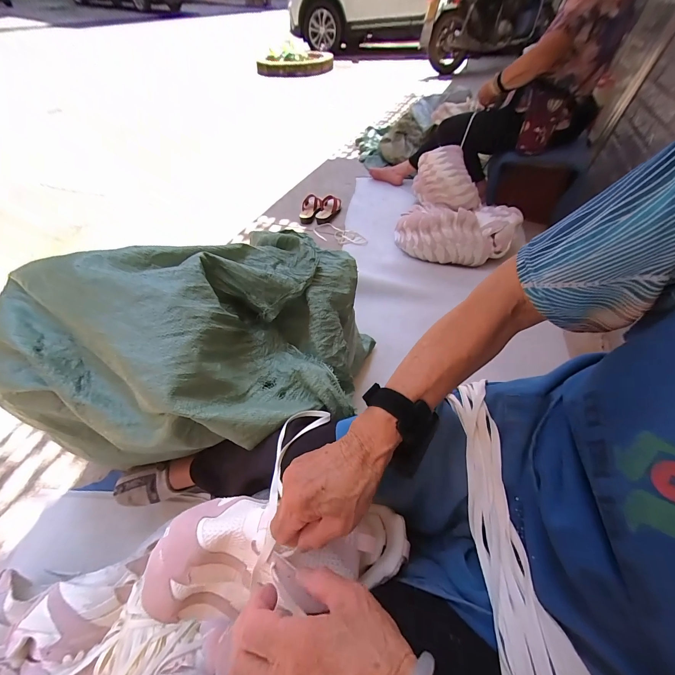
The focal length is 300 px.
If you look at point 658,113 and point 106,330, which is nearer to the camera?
point 106,330

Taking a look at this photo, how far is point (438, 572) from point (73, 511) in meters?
0.787

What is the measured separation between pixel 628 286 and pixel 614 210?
0.183ft

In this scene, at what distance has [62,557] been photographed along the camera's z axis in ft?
1.958

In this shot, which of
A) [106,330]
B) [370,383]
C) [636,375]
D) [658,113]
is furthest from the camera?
[658,113]

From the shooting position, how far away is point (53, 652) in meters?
0.405

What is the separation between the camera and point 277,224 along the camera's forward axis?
1492 millimetres

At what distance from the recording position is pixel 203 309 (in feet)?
1.458

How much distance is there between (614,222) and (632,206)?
0.012 m

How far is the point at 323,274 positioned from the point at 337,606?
1.749 feet

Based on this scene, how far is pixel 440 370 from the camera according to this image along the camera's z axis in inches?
10.57

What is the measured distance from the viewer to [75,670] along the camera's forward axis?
40.5 cm

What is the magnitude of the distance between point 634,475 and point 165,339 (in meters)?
0.486

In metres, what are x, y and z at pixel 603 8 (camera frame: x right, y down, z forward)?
(0.886, -1.093, 0.981)

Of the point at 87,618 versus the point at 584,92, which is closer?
the point at 87,618

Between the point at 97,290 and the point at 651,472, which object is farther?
the point at 97,290

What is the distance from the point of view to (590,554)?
0.228m

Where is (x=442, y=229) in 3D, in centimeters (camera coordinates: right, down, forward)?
(39.1, -40.3, 110.3)

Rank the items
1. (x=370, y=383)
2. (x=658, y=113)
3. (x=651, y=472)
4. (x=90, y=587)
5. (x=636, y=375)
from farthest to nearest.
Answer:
(x=658, y=113)
(x=370, y=383)
(x=90, y=587)
(x=636, y=375)
(x=651, y=472)

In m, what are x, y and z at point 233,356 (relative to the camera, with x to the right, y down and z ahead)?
(-0.178, 0.032, 0.507)

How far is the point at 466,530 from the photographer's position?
0.335 m

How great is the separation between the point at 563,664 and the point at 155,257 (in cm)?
67.3

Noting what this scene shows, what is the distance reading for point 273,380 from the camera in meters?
0.534
